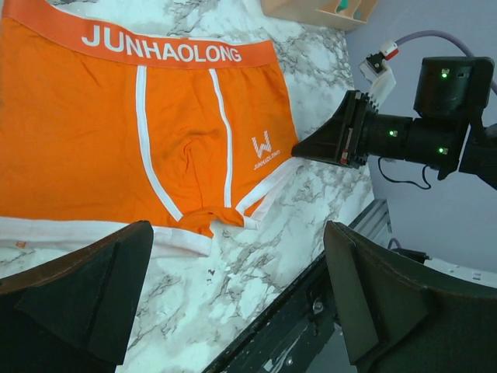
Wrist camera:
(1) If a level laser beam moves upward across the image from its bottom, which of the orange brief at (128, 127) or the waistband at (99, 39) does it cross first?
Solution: the orange brief
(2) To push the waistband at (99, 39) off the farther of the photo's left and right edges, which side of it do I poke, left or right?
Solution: left
